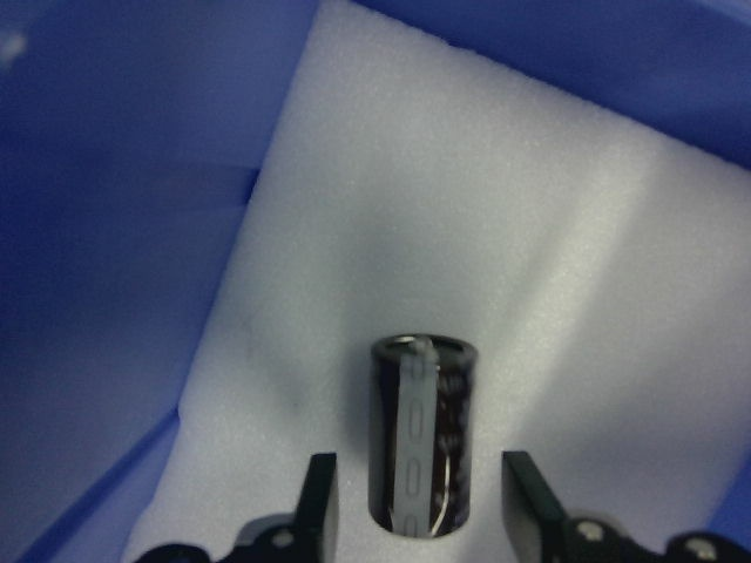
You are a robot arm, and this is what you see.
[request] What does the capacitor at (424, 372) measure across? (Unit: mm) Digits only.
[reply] 30
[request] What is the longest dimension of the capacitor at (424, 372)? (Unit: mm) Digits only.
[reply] 62
